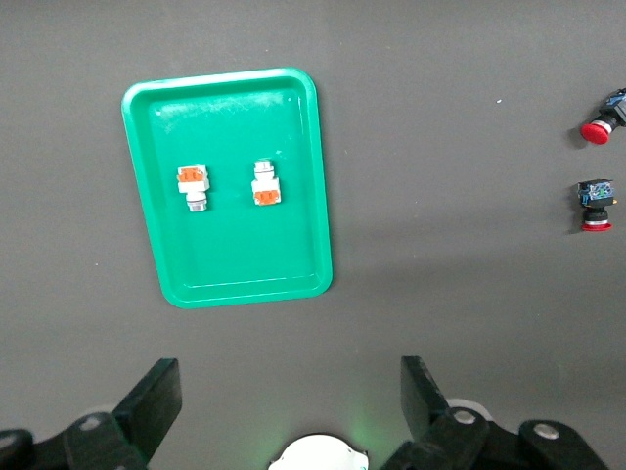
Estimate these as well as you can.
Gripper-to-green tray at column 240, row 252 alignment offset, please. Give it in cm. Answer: 10.9 to the left, 0.4 up
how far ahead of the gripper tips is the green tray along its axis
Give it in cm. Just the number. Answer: 43.3
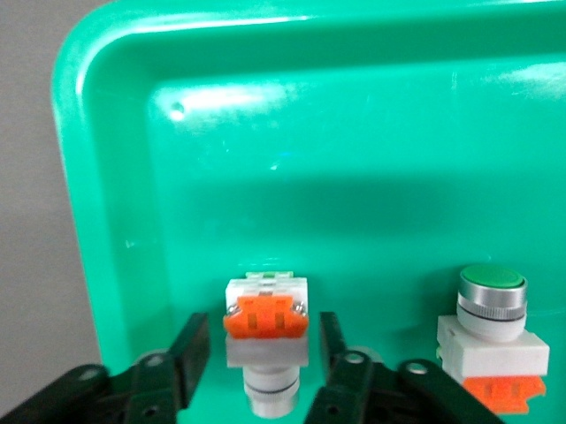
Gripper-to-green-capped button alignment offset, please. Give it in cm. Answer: 10.5 to the right, 3.5 up
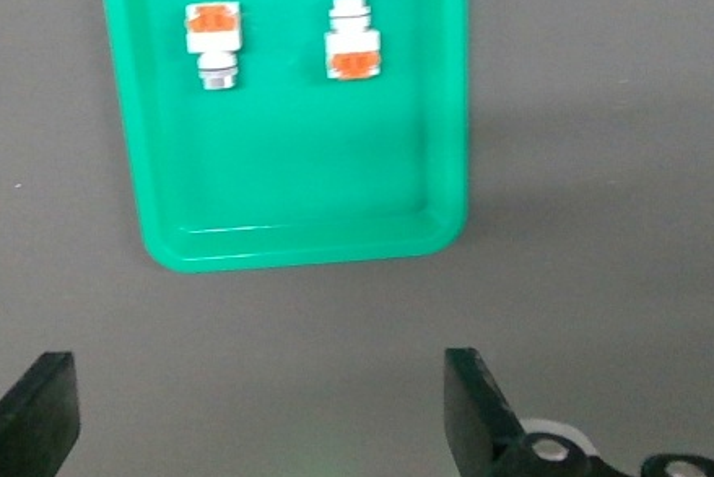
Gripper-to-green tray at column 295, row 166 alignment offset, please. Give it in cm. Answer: 0.4 to the right, 1.9 up
